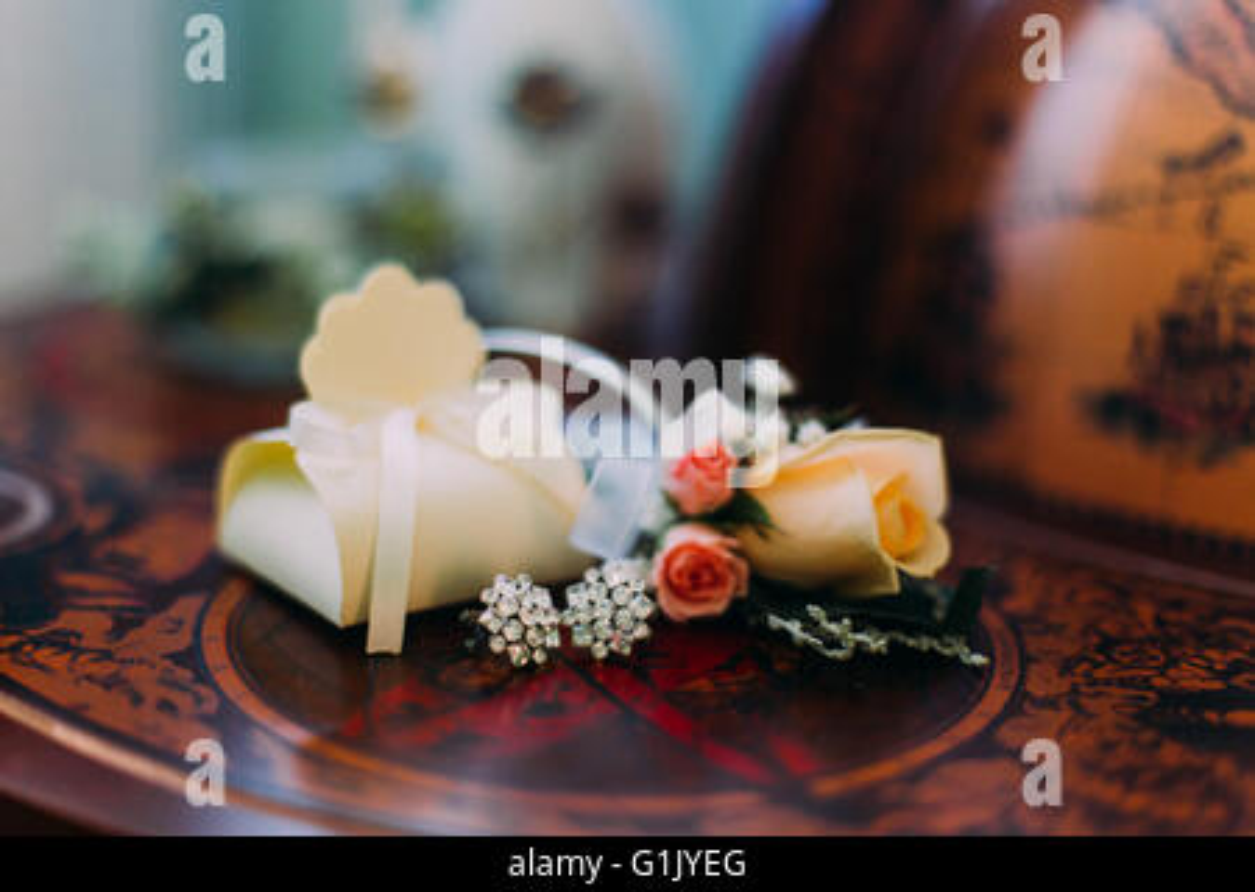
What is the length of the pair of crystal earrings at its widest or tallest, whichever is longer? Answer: Approximately 0.040m
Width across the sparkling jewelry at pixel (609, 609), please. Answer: Approximately 0.021m
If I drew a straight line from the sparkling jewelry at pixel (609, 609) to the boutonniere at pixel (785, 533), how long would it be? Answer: Approximately 0.043m
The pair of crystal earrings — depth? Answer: Approximately 0.418m
